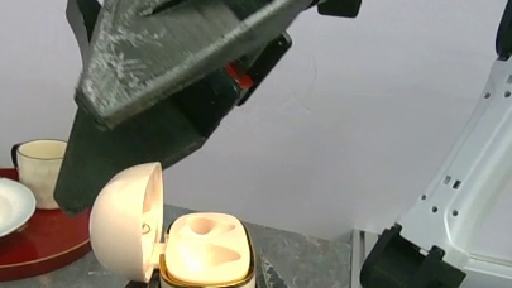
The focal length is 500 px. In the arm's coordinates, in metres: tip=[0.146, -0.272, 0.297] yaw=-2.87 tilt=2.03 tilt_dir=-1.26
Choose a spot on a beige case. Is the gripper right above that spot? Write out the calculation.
Beige case: pixel (205, 262)
Where the gripper would land: (211, 268)
Error right in the picture ≈ -0.003 m
Error up in the picture ≈ -0.024 m
Picture right, in the arm's axes = (cos(yaw), sin(yaw)) = (cos(-2.87), sin(-2.87)) = (-0.963, -0.268)
Picture up, in the arm's axes = (-sin(yaw), cos(yaw)) = (0.268, -0.963)
Move = error right · picture right + error up · picture up = -0.003 · (-0.963, -0.268) + (-0.024) · (0.268, -0.963) = (-0.004, 0.024) m
New position = tip + move = (0.146, -0.272) + (-0.004, 0.024) = (0.142, -0.248) m
Length of the move = √((-0.004)² + 0.024²) = 0.024 m
Lined up (within 0.02 m)? 0.024 ≥ 0.02, so no
